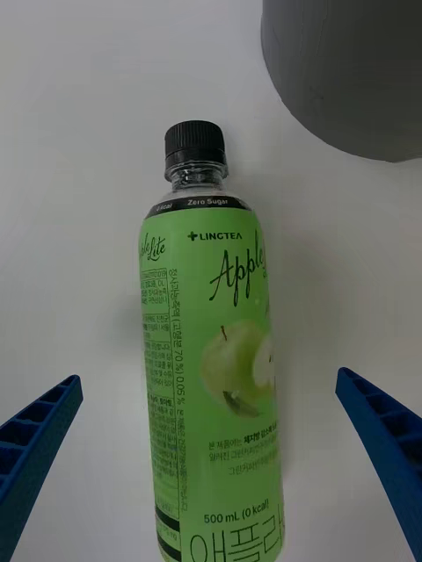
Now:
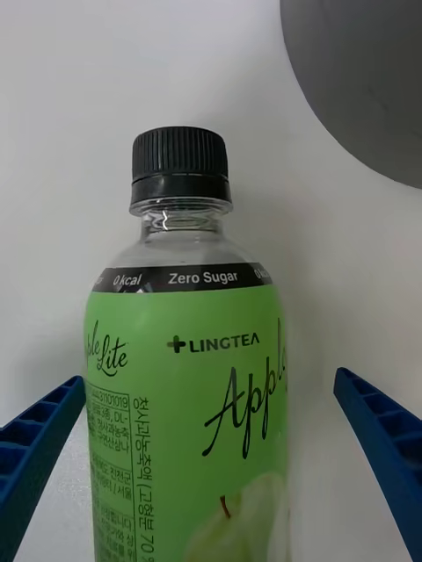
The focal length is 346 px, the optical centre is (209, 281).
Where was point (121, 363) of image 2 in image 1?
[162, 251]
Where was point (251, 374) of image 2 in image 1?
[237, 256]
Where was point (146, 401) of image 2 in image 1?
[176, 270]
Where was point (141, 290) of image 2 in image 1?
[172, 209]
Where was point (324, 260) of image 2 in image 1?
[303, 213]
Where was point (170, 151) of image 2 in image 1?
[187, 135]
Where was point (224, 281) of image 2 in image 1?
[219, 203]
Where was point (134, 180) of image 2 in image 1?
[167, 155]
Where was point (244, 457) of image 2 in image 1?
[235, 306]
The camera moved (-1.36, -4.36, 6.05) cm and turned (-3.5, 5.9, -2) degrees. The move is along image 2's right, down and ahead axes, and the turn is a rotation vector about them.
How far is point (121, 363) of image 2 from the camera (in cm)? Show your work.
Match in image 1: (162, 251)
Lens distortion: small
Corrected for the turn = (162, 251) rotated by (3.5, -5.9, 2) degrees = (126, 226)
Disparity in y = 226 − 363 = -137 px
Pixels from centre = 226 − 281 = -55 px
Depth = (focal length × move down − pixels from centre × move ahead) ÷ disparity = (346 × (-4.36) − (-55) × 6.05) ÷ (-137) = (-1508.56 − (-332.75)) ÷ (-137) = -1175.81 ÷ (-137) = 8.6 cm
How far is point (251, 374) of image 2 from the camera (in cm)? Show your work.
Match in image 1: (237, 256)
Lens distortion: small
Corrected for the turn = (237, 256) rotated by (3.5, -5.9, 2) degrees = (203, 235)
Disparity in y = 235 − 374 = -139 px
Pixels from centre = 235 − 281 = -46 px
Depth = (focal length × move down − pixels from centre × move ahead) ÷ disparity = (346 × (-4.36) − (-46) × 6.05) ÷ (-139) = (-1508.56 − (-278.3)) ÷ (-139) = -1230.26 ÷ (-139) = 8.9 cm
